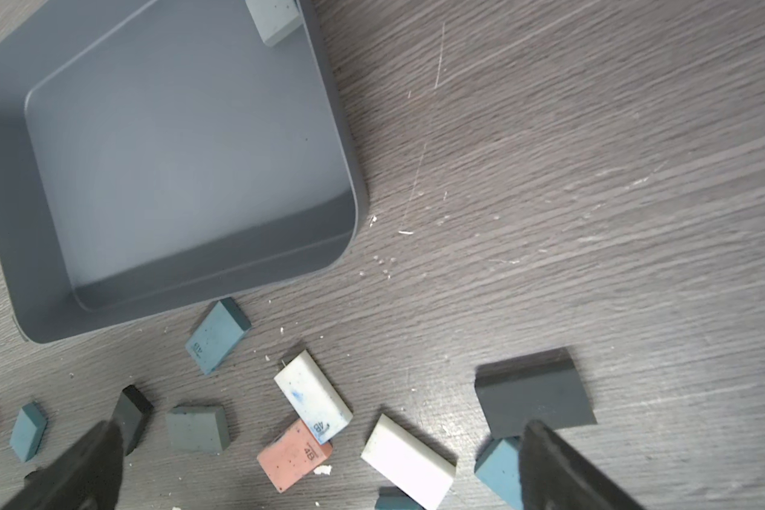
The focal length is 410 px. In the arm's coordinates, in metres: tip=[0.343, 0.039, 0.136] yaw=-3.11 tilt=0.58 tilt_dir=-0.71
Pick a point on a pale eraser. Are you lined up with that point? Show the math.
Pale eraser: at (398, 455)
Spot straight below the gripper: (438, 294)
Offset right in the image: about -0.018 m
Offset up in the image: about -0.082 m
Image right, in the arm's axes = (cos(yaw), sin(yaw)) = (cos(-3.11), sin(-3.11)) = (-1.000, -0.032)
Image up, in the arm's axes = (-sin(yaw), cos(yaw)) = (0.032, -1.000)
Move = offset right * image right + offset up * image up = -0.018 * (-1.000, -0.032) + (-0.082) * (0.032, -1.000) = (0.015, 0.083) m
New position = tip + move = (0.343, 0.039) + (0.015, 0.083) = (0.358, 0.122) m
Distance to move = sqrt(0.015^2 + 0.083^2) = 0.084 m
Lined up (within 0.02 m)? 0.084 >= 0.02, so no
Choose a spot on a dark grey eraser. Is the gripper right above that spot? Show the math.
Dark grey eraser: at (531, 387)
Spot straight below the gripper: (438, 294)
Offset right in the image: about 0.044 m
Offset up in the image: about -0.033 m
Image right, in the arm's axes = (cos(yaw), sin(yaw)) = (cos(-3.11), sin(-3.11)) = (-1.000, -0.032)
Image up, in the arm's axes = (-sin(yaw), cos(yaw)) = (0.032, -1.000)
Move = offset right * image right + offset up * image up = 0.044 * (-1.000, -0.032) + (-0.033) * (0.032, -1.000) = (-0.045, 0.032) m
New position = tip + move = (0.343, 0.039) + (-0.045, 0.032) = (0.298, 0.071) m
Distance to move = sqrt((-0.045)^2 + 0.032^2) = 0.055 m
Lined up (within 0.02 m)? 0.055 >= 0.02, so no
